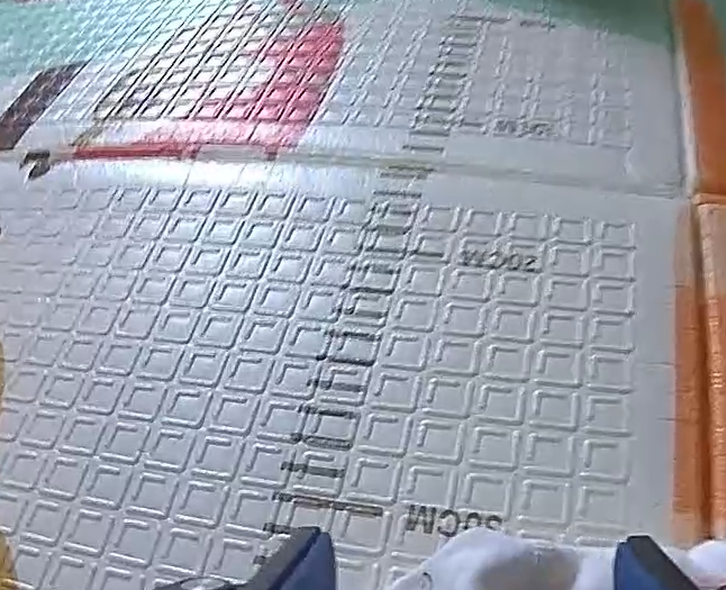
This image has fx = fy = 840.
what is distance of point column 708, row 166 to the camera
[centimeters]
35.9 centimeters
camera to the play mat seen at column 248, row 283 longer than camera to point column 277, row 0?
no
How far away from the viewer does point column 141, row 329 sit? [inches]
12.2 inches
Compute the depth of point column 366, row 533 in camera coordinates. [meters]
0.240 meters
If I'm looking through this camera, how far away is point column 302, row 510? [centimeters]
24.8 centimeters
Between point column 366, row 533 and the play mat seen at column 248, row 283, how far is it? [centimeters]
11.6 centimeters
